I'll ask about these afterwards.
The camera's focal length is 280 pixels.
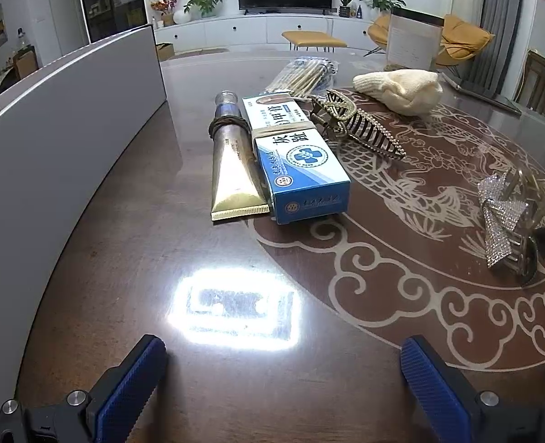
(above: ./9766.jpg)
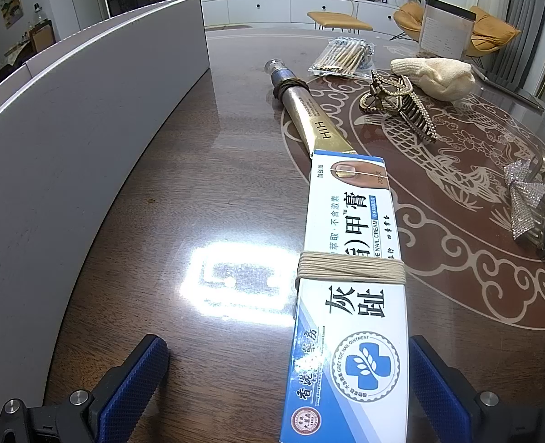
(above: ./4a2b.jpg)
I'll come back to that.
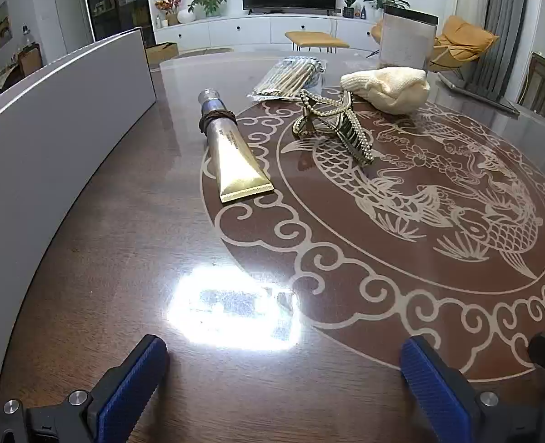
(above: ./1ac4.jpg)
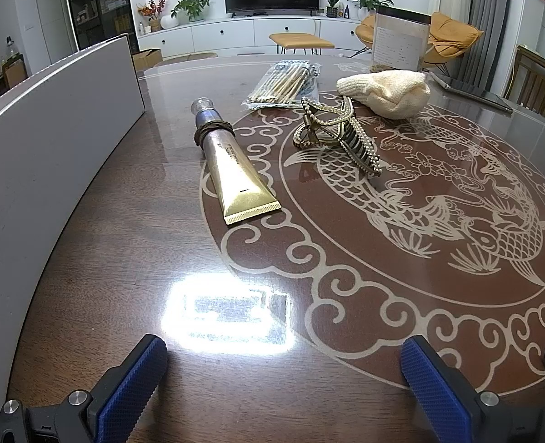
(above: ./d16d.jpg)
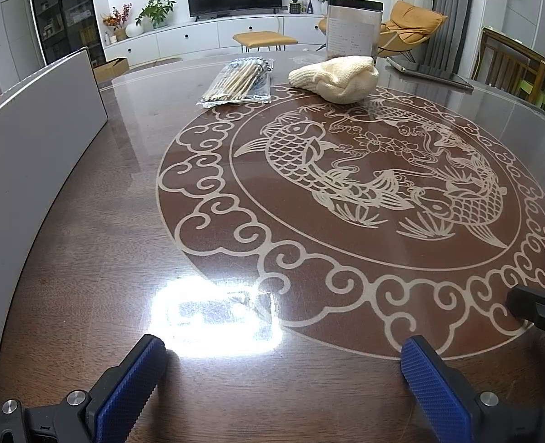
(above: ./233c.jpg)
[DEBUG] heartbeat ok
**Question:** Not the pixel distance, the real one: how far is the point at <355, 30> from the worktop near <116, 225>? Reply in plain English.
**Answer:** The distance is about 35.7 cm.

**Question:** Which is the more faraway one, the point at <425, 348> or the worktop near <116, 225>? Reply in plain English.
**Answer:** The worktop near <116, 225> is further away.

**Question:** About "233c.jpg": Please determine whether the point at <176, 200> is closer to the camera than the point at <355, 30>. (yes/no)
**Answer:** Yes

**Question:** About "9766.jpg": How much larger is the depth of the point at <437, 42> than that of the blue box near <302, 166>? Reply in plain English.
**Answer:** The point at <437, 42> is 16.5 cm farther back.

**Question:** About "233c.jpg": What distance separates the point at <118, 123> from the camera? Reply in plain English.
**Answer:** That's 25.2 cm.

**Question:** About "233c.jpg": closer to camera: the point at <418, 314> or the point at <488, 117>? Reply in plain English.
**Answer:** The point at <418, 314>, it seems.

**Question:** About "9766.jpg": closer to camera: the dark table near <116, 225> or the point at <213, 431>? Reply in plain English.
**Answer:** That's the point at <213, 431>.

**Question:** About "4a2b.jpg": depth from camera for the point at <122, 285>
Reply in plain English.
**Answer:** I'd say 13.0 cm.

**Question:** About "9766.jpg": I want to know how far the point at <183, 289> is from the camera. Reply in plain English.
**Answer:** Close to 13.1 cm.

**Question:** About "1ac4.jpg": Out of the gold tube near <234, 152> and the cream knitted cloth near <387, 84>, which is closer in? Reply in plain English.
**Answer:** The closer one is the gold tube.

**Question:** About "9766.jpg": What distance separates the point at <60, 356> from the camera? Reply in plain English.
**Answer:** It's roughly 10.3 cm from the lens.

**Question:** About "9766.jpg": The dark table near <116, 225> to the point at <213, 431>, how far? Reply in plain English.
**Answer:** Around 13.7 cm, point to point.

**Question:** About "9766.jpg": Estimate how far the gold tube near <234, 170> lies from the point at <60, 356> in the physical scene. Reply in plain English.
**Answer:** The distance is about 15.0 cm.

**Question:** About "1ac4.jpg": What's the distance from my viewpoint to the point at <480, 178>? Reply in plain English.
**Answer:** 17.4 cm.

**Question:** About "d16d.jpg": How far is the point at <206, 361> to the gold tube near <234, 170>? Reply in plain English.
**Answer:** About 10.3 cm, straight-line.

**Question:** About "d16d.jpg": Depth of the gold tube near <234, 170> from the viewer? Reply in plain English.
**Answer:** About 15.9 cm.

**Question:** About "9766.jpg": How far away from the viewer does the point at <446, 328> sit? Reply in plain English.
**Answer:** The point at <446, 328> sits about 11.0 cm away.

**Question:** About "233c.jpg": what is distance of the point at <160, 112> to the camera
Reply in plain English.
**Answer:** About 25.6 cm.

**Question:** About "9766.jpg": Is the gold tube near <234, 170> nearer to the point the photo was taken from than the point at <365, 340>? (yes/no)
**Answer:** No

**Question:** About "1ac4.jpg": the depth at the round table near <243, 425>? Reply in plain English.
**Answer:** Maybe 8.0 cm.

